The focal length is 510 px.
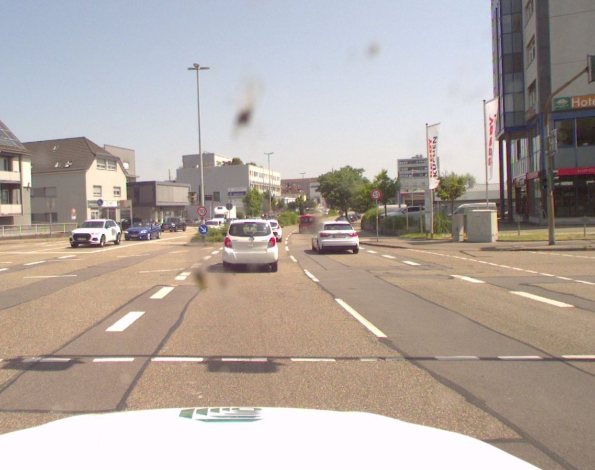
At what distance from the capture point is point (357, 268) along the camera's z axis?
15699 millimetres

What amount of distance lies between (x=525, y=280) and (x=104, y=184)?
58571mm

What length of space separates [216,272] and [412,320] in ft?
24.7

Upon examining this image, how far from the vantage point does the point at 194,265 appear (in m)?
16.8

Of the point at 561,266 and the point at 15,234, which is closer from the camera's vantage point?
the point at 561,266

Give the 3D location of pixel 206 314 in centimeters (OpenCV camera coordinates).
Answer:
(-152, 127, 812)

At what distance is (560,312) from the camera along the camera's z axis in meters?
8.82

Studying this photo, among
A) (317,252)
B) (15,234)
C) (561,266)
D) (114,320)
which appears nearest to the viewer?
(114,320)

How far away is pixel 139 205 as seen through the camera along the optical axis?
7505 centimetres

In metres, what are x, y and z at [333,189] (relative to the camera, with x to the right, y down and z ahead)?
(4.68, -6.97, 79.41)

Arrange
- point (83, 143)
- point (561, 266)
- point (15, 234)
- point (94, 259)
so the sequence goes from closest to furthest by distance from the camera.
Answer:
1. point (561, 266)
2. point (94, 259)
3. point (15, 234)
4. point (83, 143)

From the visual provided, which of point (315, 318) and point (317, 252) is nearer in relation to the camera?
point (315, 318)

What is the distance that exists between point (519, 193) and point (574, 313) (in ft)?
137

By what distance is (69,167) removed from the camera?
193 ft

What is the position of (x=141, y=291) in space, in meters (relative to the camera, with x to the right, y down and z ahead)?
(-3.41, 1.20, 10.53)

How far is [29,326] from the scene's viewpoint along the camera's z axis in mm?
6953

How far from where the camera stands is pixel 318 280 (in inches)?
508

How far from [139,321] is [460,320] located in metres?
4.75

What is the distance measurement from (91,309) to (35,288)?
345 cm

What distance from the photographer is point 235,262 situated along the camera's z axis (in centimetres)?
1411

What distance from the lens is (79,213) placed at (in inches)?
2310

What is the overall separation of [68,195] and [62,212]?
2.25 meters
